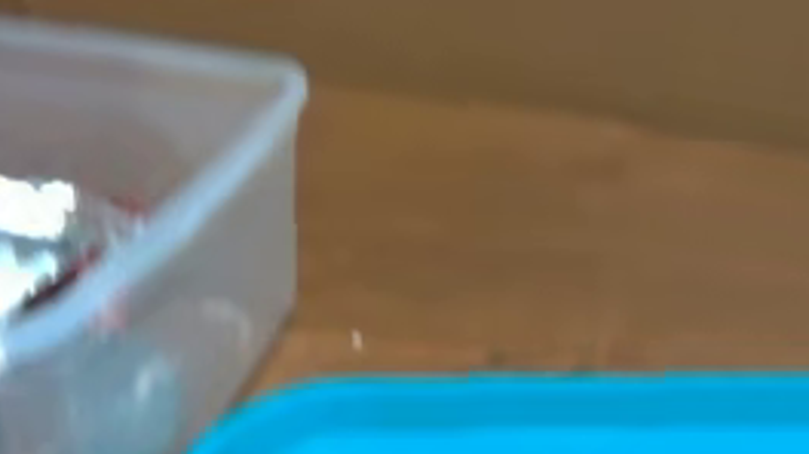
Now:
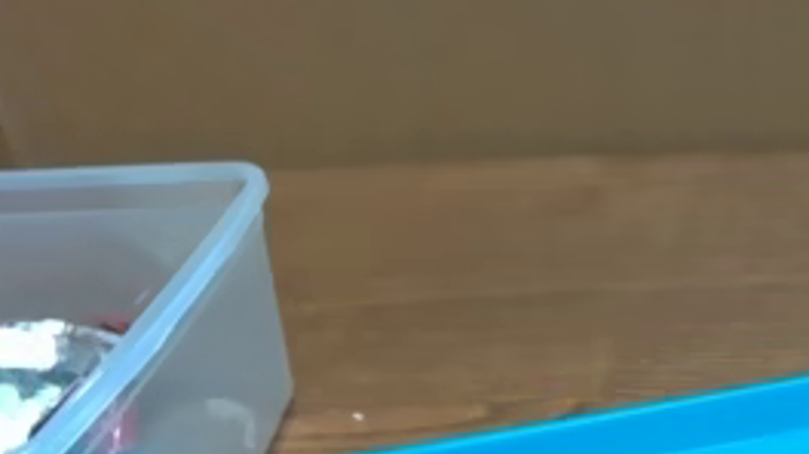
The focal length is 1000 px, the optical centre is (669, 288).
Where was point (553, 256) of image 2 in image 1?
[570, 212]
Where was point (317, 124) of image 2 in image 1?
[348, 38]
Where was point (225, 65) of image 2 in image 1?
out of view
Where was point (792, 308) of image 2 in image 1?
[803, 306]
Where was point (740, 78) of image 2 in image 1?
[781, 68]
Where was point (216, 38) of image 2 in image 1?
out of view
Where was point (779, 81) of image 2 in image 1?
out of view
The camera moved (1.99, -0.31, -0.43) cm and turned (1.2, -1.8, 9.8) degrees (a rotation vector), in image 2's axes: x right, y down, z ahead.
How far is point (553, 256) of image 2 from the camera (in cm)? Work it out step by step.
Match in image 1: (570, 212)
Lens distortion: small
Corrected for the turn = (570, 212) rotated by (-1.2, 1.8, -9.8) degrees = (592, 248)
Parallax in x = 592 - 553 = 39 px
Pixels from centre = 592 - 669 = -77 px
Depth = (focal length * move right - pixels from centre * move ahead) / parallax = (1000 * 1.99 - (-77) * (-0.43)) / 39 = (1990 - 33.11) / 39 = 1956.89 / 39 = 50.2 cm
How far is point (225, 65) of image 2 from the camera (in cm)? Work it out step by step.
Match in image 1: out of view, so can't triangulate
Depth by eye ≈ 59.7 cm
